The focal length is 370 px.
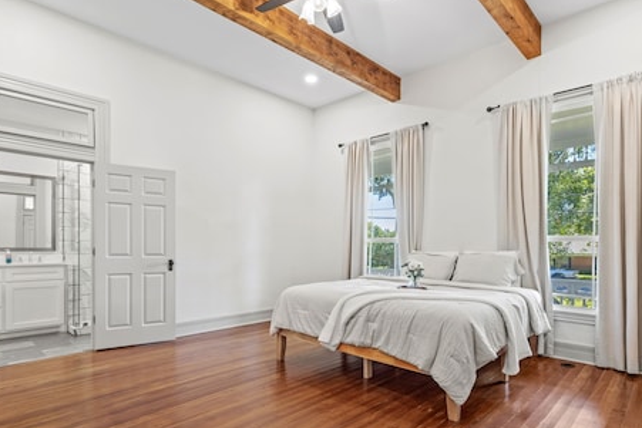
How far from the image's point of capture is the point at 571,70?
389 centimetres

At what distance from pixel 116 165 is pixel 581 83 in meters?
5.02

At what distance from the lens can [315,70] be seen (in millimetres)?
5298

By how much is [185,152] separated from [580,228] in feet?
15.3

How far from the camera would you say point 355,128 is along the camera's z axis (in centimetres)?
601

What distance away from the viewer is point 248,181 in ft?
18.6

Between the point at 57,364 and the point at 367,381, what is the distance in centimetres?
297

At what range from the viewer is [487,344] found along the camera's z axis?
2321 mm

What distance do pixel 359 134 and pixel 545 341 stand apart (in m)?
3.82

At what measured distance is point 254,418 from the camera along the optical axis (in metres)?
2.35

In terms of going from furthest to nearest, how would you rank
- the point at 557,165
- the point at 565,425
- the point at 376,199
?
the point at 376,199
the point at 557,165
the point at 565,425

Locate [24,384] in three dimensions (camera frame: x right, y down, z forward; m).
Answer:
(-2.42, 1.41, 3.00)

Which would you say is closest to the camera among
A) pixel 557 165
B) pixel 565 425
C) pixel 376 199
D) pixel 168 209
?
pixel 565 425

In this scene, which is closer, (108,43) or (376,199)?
(108,43)

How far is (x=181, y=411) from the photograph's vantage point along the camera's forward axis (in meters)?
2.48

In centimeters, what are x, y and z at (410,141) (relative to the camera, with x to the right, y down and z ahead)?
(122, -96, 512)

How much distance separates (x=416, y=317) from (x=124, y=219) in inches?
139

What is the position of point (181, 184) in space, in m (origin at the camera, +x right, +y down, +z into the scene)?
(-1.80, -0.36, 4.92)

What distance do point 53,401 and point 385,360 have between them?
2453 millimetres

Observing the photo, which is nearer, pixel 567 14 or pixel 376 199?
pixel 567 14

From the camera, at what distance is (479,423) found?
225cm

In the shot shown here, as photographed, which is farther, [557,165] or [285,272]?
[285,272]

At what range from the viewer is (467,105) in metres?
4.67
